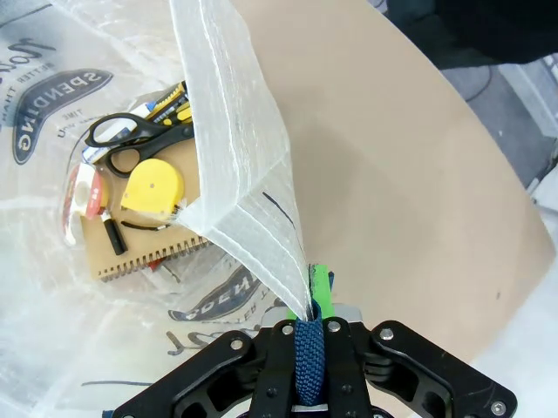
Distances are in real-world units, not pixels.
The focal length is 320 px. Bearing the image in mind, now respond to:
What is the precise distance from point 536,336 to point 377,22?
574mm

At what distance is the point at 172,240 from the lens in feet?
0.71

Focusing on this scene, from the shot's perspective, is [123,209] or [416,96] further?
[416,96]

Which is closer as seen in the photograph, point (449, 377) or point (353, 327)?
point (449, 377)

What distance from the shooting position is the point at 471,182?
361mm

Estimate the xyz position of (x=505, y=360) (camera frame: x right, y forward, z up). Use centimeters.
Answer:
(39.8, 40.5, -24.4)

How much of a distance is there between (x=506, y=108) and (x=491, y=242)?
1164mm

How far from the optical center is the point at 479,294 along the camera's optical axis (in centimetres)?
38.5

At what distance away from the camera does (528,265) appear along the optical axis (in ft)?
1.24

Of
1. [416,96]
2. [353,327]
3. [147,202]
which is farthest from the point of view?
[416,96]

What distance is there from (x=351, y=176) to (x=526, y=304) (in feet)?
1.22

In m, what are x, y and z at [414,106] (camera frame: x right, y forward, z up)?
(0.173, 0.350, 0.138)

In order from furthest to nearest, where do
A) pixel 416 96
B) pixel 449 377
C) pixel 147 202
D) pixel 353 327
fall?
pixel 416 96 > pixel 147 202 > pixel 353 327 > pixel 449 377

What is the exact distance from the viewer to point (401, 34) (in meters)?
0.34

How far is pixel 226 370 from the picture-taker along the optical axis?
0.298 feet

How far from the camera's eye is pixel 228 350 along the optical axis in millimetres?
97

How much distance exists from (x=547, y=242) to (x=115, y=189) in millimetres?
582

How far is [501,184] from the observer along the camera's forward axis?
0.36 m

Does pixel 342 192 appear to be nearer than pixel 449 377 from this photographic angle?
No

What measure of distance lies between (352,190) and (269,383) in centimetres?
31.3

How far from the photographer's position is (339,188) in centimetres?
36.9

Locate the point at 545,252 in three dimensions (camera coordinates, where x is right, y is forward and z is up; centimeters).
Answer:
(43.4, 37.4, -5.4)

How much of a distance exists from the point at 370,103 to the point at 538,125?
1.41 metres
